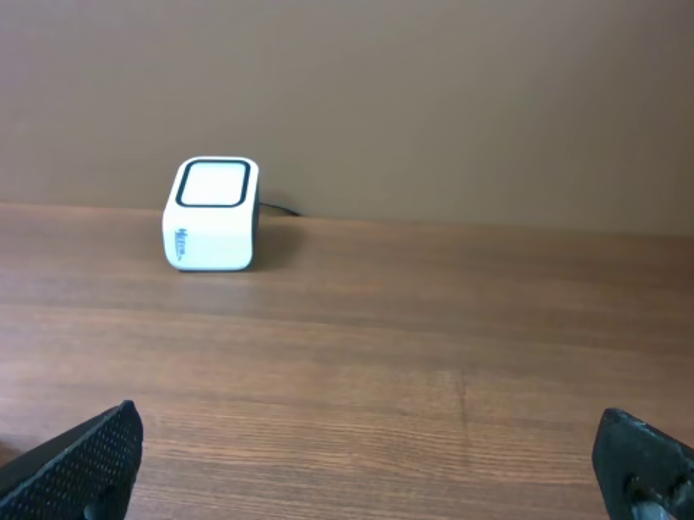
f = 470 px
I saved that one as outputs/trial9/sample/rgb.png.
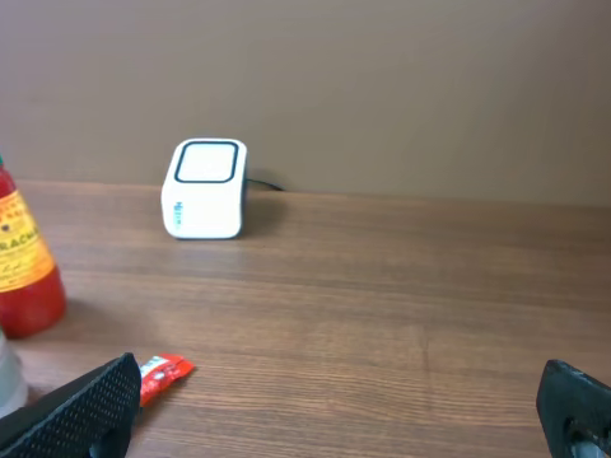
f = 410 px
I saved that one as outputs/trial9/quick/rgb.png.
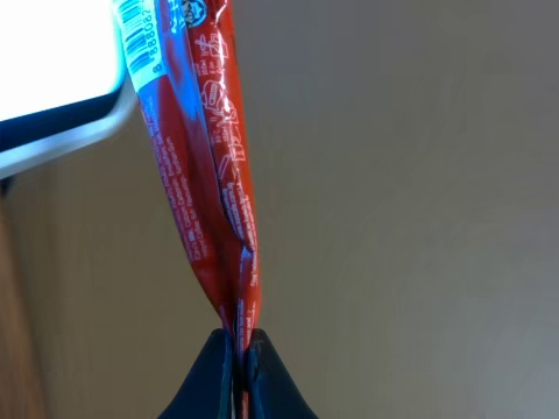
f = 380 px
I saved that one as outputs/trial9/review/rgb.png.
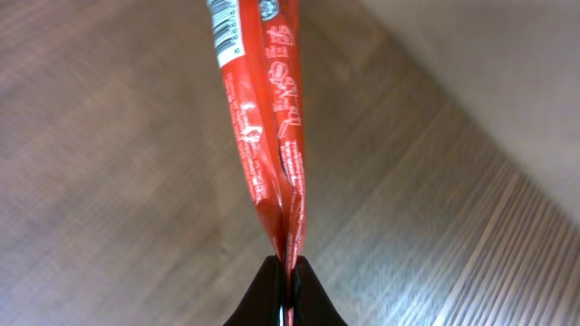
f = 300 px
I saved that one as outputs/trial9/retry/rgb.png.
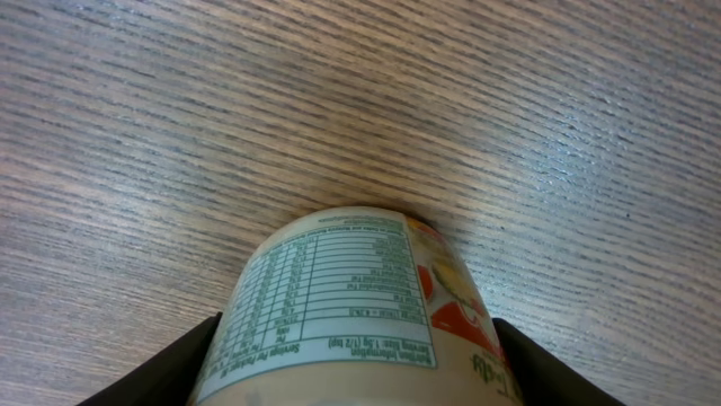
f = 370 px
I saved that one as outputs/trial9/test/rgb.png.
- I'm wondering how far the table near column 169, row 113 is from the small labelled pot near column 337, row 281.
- 5.7 centimeters
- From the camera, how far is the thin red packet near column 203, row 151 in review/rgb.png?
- 7.9 centimeters
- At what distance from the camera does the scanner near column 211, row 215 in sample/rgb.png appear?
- 48.3 centimeters
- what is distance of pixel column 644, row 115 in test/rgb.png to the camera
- 8.7 centimeters
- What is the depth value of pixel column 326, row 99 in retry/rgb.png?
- 16.1 centimeters
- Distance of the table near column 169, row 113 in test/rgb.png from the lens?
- 8.6 centimeters
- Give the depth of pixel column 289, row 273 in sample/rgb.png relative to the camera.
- 50.0 centimeters
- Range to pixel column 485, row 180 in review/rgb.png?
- 21.0 centimeters
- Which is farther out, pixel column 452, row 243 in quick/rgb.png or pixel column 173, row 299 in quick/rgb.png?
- pixel column 452, row 243 in quick/rgb.png
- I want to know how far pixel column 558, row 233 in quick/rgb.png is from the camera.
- 52.0 centimeters
